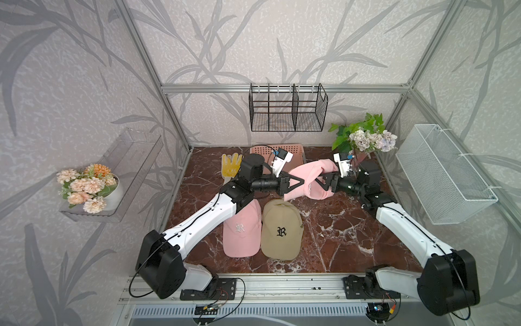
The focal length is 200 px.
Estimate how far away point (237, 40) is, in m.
0.825
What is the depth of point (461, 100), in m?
0.726
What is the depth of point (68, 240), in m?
0.561
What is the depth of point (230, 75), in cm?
93.1
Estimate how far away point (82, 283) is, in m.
0.595
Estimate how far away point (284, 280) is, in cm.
78.6
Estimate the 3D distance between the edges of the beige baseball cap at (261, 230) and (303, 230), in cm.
18.7
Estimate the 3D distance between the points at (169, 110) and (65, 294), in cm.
79.4
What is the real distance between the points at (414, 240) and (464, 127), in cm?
53.2
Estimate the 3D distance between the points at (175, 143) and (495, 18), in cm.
139.7
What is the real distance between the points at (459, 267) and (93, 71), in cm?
112.0
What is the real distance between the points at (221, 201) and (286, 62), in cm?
68.3
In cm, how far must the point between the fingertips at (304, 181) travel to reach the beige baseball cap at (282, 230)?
26.8
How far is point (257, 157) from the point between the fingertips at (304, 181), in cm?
19.5
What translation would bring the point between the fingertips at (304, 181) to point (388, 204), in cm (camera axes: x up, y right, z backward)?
-5.7, 22.9, 10.6
